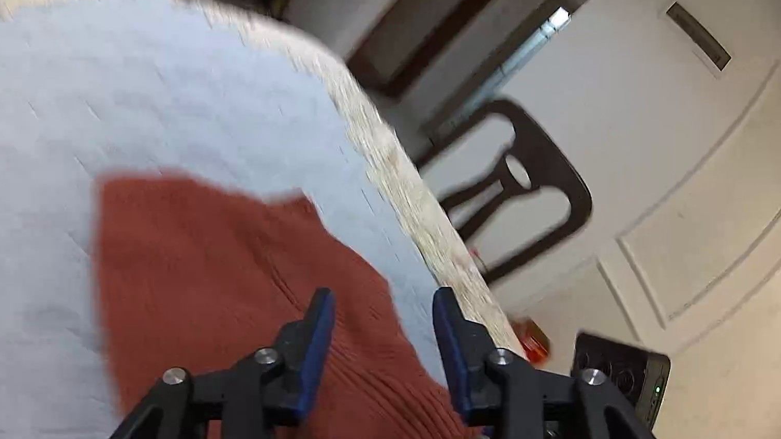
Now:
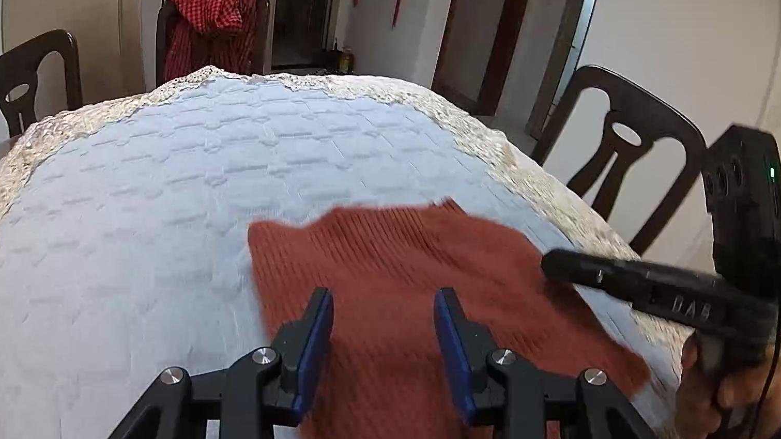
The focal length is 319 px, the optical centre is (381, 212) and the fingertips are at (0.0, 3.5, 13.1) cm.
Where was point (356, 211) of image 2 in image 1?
[205, 188]
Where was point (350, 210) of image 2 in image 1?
[200, 184]
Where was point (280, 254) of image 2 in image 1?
[125, 216]
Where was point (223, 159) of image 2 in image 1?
[116, 83]
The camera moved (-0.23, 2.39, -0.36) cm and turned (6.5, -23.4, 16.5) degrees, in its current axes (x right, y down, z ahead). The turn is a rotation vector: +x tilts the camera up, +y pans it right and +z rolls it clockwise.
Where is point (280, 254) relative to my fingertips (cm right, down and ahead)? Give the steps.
Same point in image 1: (125, 216)
Lens distortion: too large to triangulate
Estimated depth: about 17.3 cm
Right of the camera: about -5.7 cm
Down from the camera: about 2.4 cm
Offset = (right, down, depth) - fingertips = (-5.7, 2.4, 17.3) - (0.0, 3.5, 13.1) = (-5.7, -1.1, 4.2) cm
Would the fingertips close on that exact spot? no
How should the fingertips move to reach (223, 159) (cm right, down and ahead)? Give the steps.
Same point in image 1: (116, 83)
Lens distortion: too large to triangulate
Estimated depth: about 28.9 cm
Right of the camera: about -15.8 cm
Down from the camera: about -5.2 cm
Offset = (right, down, depth) - fingertips = (-15.8, -5.2, 28.9) - (0.0, 3.5, 13.1) = (-15.8, -8.7, 15.8) cm
Would the fingertips close on that exact spot? no
